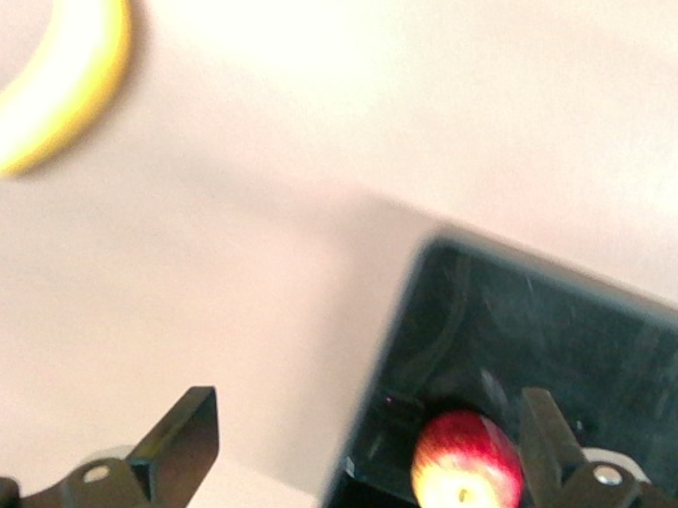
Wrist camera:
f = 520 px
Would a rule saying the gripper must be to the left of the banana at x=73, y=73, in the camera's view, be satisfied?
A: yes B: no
B
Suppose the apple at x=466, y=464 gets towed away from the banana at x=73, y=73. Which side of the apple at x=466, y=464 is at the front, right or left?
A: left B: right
B
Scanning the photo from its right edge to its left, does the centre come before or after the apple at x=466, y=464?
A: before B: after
B
